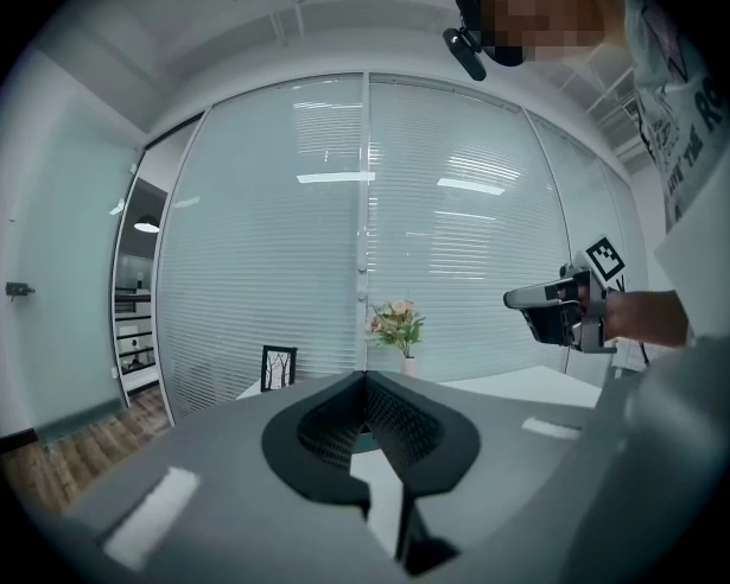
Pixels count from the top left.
depth of point [406, 217]
Answer: 0.658 m.
Please compute the straight-line distance between point [343, 249] and point [387, 227].
Answer: 0.190 m.
Checking: how far is point [406, 217] from point [426, 242]?
Answer: 0.126 m.
